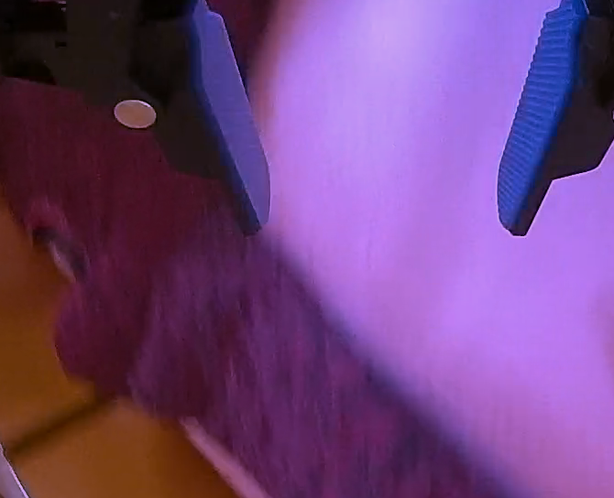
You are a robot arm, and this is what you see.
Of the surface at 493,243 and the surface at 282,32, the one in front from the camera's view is the surface at 493,243.
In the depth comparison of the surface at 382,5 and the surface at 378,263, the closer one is the surface at 382,5.
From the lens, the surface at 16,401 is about 0.48 m away.
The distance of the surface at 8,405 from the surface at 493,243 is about 0.48 m.
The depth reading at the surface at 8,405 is 0.47 m.
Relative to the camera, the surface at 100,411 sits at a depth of 0.49 m.
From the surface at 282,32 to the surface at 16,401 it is 0.44 m.
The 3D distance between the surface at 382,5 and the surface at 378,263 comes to 0.09 m.
